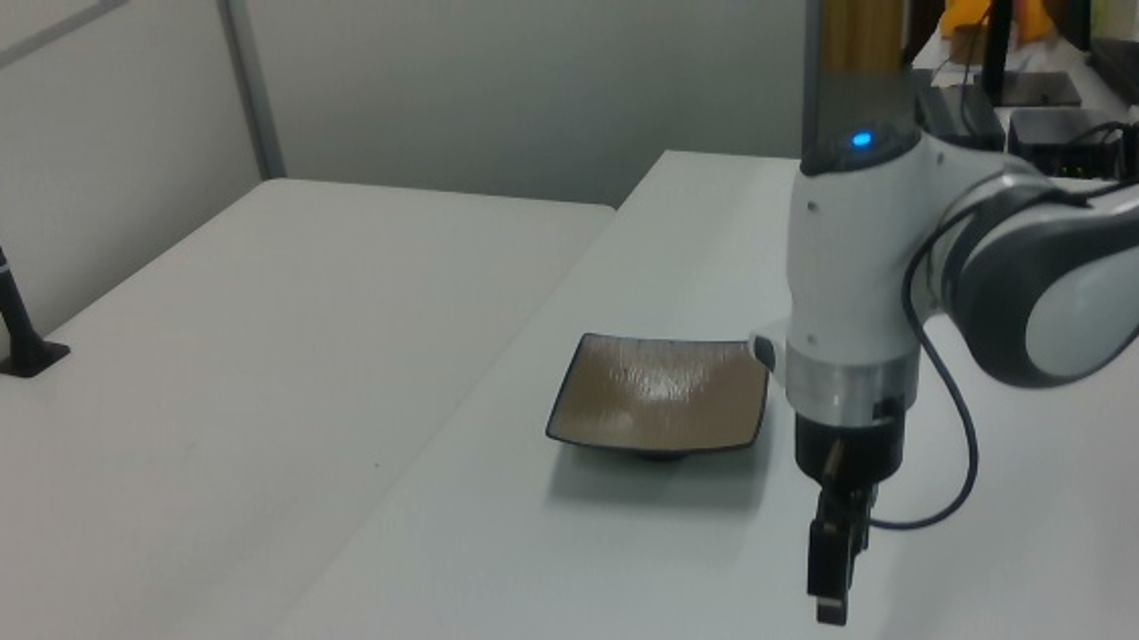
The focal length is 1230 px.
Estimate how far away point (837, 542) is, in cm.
83.0
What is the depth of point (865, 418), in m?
0.80
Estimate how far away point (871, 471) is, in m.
0.83
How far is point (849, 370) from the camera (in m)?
0.78
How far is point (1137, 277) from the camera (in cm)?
67.5
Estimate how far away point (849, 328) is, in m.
0.77
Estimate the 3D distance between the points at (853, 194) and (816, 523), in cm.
22.8
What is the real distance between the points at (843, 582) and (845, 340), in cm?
17.5
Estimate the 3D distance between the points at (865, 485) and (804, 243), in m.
0.18
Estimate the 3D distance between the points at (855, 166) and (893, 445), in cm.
20.2
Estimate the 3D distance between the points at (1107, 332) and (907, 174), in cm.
14.4
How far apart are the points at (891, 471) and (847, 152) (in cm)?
22.7
